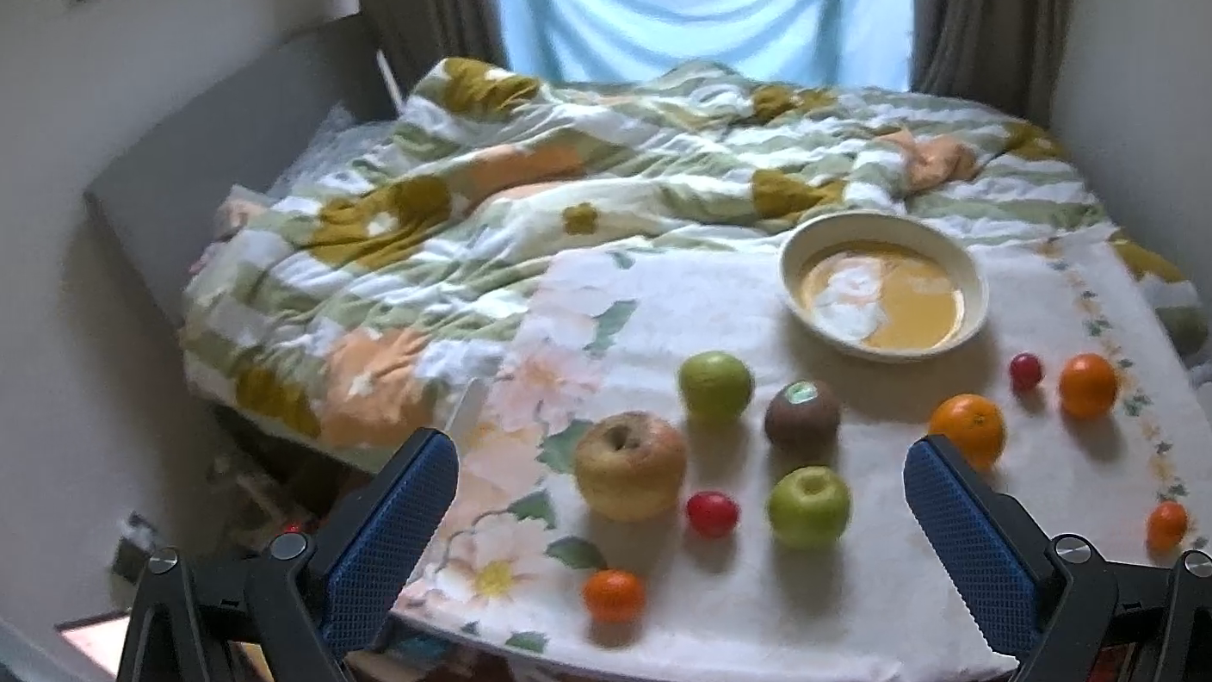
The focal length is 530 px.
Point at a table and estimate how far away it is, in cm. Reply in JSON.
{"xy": [858, 616], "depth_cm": 25.9}
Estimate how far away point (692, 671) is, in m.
0.239
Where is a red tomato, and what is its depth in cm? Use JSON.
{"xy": [711, 512], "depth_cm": 30.5}
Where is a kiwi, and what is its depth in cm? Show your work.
Location: (801, 414)
Edges: (763, 416), (840, 416)
Size in pixels = 840 - 763 = 77 px
Physical size ≈ 5.2 cm
Depth = focal length × physical size / size in pixels = 530 × 5.2 / 77 = 35.8 cm
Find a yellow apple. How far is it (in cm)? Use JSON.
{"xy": [632, 466], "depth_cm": 29.4}
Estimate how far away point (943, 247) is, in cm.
48.1
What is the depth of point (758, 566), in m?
0.294
